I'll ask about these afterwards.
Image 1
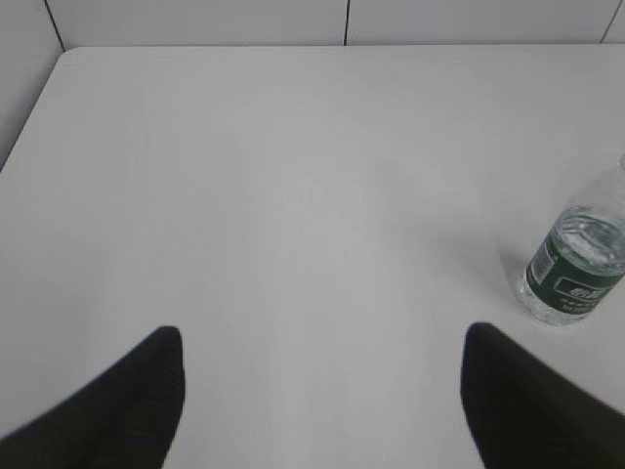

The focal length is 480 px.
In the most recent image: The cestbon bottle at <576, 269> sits 35.2 centimetres from the camera.
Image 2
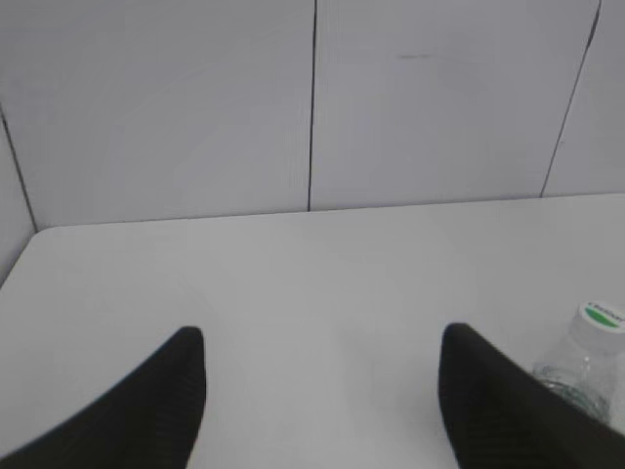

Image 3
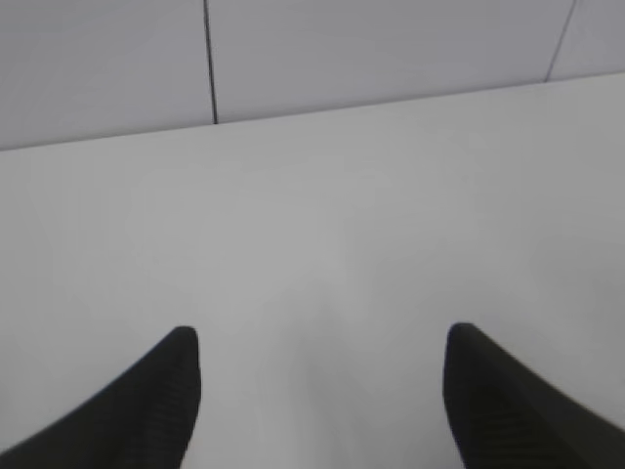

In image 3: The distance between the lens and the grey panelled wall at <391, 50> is 49.9 centimetres.
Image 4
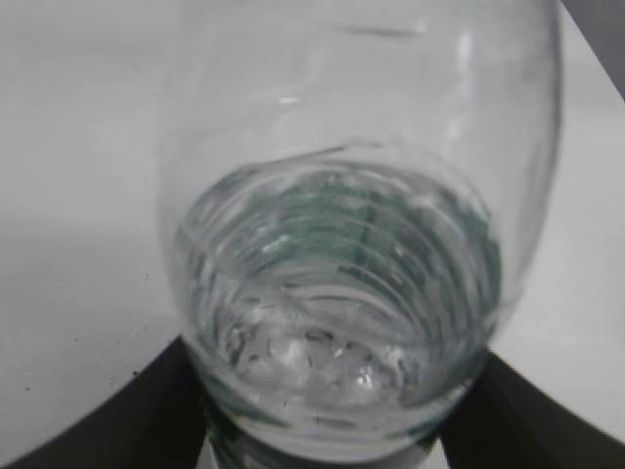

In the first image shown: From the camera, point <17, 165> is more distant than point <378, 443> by 19.2 centimetres.
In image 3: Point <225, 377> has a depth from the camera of 25.3 centimetres.
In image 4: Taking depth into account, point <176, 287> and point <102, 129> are 12.1 centimetres apart.
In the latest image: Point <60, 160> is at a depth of 24.8 centimetres.
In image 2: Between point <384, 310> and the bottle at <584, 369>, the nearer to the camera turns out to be the bottle at <584, 369>.
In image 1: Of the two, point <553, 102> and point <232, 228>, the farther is point <553, 102>.
